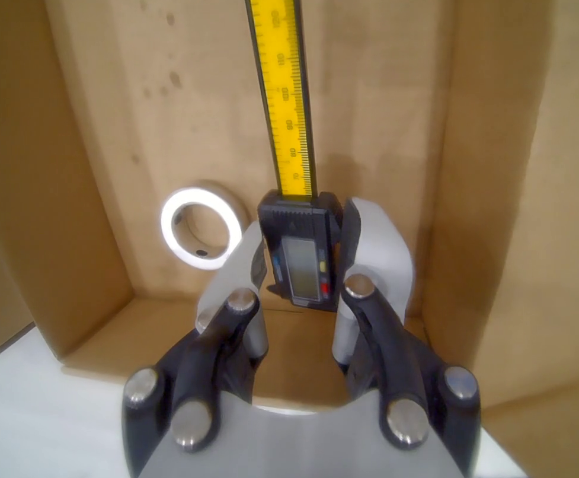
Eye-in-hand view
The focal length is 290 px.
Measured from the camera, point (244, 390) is 8.1 centimetres away.
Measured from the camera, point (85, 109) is 16.3 centimetres away.
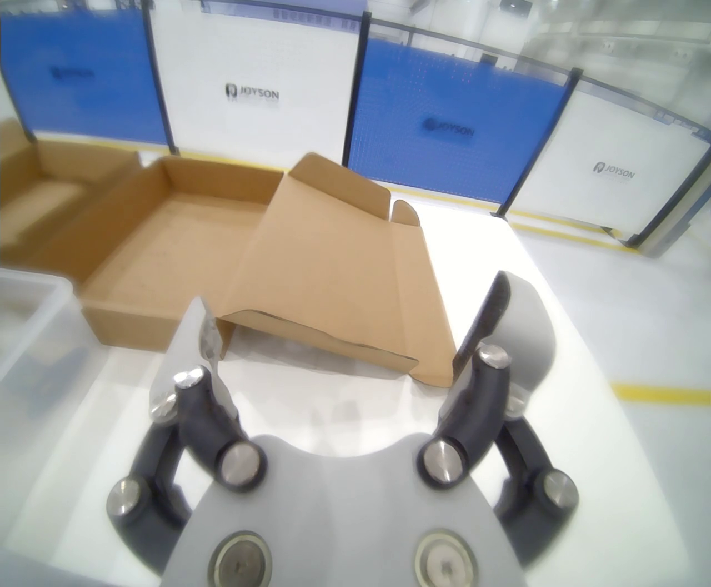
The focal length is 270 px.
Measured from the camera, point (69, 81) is 191.8 centimetres away.
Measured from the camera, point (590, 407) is 29.8 centimetres away.
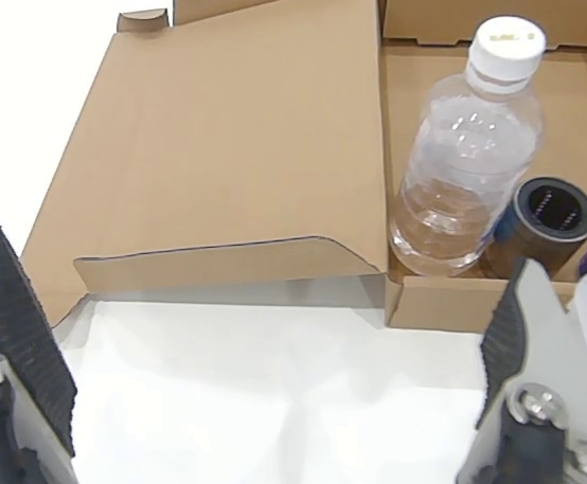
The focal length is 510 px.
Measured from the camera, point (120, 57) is 49.6 centimetres away.
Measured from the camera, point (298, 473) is 30.2 centimetres away.
